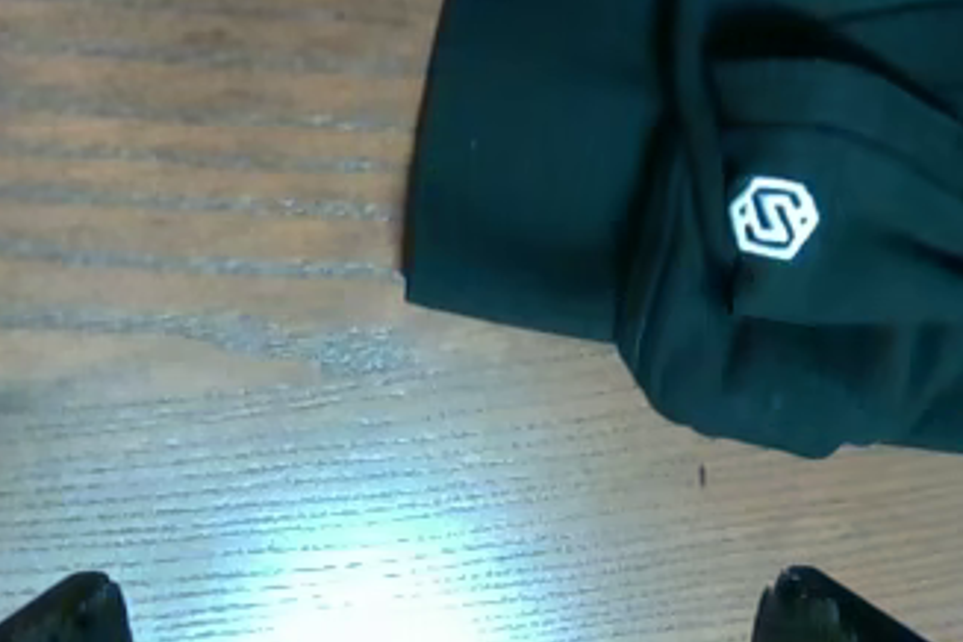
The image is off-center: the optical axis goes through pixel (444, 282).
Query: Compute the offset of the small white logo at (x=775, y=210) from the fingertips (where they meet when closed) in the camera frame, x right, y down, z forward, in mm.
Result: [70, -49, 106]
